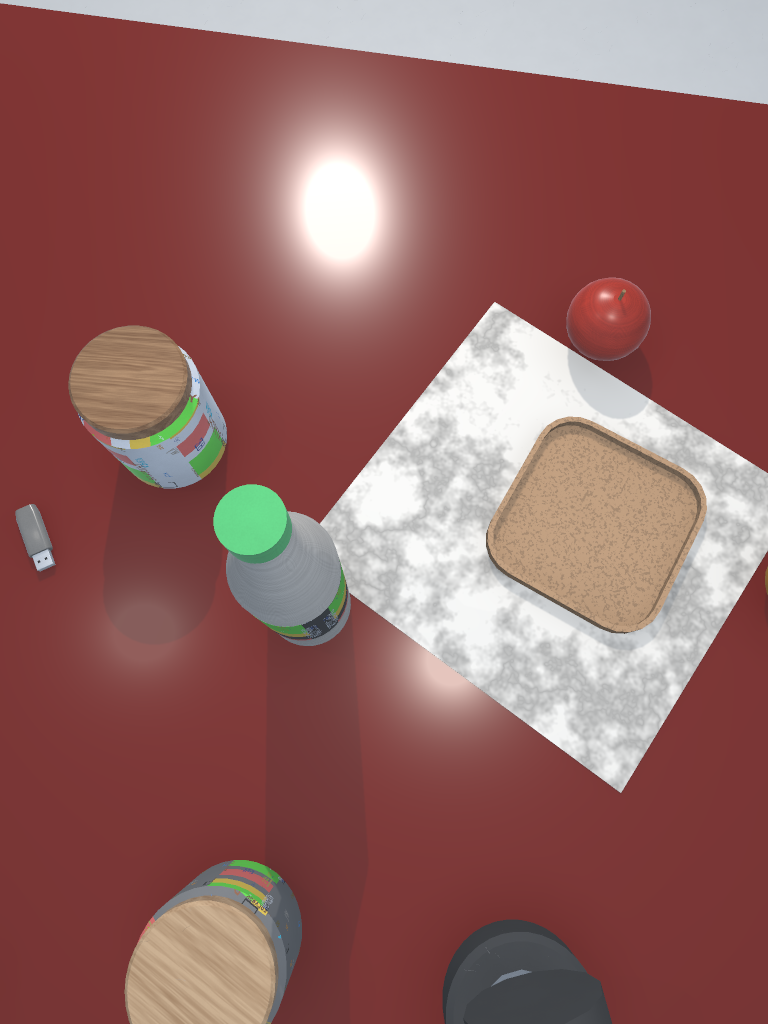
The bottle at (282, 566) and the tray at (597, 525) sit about 288 mm from each other.
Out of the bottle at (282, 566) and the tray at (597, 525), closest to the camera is the bottle.
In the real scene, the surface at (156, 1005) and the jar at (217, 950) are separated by 38 mm, point to point.
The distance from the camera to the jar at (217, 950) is 367 mm.
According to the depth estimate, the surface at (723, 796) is 479 mm from the camera.
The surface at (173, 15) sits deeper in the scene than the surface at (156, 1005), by 1357 mm.
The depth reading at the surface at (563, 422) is 540 mm.
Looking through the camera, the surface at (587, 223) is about 602 mm away.
